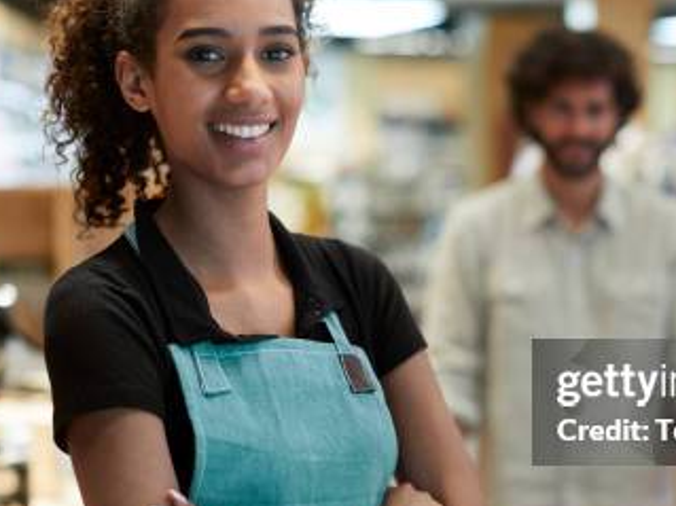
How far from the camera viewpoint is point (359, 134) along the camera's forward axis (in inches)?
635

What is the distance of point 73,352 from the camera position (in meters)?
1.30

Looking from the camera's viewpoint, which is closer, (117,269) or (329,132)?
(117,269)

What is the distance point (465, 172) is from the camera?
46.9ft

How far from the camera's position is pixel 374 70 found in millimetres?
16338

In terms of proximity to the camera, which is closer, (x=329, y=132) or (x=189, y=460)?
(x=189, y=460)

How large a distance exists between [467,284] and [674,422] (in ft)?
4.21

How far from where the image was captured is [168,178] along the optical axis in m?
1.47

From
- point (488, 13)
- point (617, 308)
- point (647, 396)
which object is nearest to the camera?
point (647, 396)

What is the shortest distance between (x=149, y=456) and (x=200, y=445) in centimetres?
7

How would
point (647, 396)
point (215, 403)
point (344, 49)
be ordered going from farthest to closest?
point (344, 49), point (647, 396), point (215, 403)

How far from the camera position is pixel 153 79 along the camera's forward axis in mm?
1413

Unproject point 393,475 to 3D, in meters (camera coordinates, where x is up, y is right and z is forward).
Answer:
(-0.24, 0.06, 1.50)

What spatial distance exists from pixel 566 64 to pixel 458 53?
1395 cm

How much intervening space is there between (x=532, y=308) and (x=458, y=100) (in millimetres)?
14160

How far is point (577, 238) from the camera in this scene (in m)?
2.75

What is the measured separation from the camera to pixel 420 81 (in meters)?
16.6

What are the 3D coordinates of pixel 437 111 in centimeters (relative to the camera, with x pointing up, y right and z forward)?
(169, 118, 1647)

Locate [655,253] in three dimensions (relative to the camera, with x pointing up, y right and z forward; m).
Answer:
(0.00, 0.65, 2.80)

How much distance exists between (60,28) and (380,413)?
536 millimetres

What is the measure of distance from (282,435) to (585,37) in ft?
6.82

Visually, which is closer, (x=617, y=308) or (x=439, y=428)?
(x=439, y=428)

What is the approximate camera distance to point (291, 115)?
142 cm
